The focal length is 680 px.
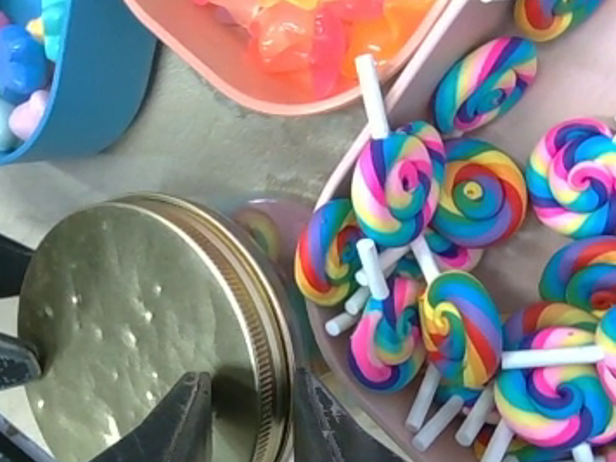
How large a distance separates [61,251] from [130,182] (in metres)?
0.075

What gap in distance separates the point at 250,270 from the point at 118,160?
114 mm

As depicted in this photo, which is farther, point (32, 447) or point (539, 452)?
point (32, 447)

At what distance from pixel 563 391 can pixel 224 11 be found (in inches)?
5.13

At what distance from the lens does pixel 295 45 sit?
179mm

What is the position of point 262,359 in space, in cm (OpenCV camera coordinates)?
(-1.0, 2.7, 14.0)

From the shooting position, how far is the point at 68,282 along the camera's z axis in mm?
168

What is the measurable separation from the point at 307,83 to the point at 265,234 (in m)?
0.050

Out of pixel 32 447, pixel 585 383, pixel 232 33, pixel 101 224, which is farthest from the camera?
pixel 32 447

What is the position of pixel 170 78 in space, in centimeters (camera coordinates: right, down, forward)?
(-4.5, -4.9, 22.6)

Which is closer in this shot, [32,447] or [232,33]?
[232,33]

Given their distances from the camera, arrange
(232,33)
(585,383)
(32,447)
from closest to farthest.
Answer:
(585,383) < (232,33) < (32,447)

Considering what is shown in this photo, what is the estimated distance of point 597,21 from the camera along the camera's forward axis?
157 millimetres

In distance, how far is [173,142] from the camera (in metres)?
0.228

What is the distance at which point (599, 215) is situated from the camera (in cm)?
15.1

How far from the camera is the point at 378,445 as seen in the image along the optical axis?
0.331 feet

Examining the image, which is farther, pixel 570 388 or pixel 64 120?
pixel 64 120

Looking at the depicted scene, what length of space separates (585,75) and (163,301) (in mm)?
106

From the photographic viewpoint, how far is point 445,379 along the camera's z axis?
15.4cm

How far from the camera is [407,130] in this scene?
143mm

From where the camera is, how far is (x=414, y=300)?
0.149 metres

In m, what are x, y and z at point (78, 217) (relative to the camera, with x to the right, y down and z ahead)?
(-0.056, -0.003, 0.164)

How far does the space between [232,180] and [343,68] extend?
60 millimetres
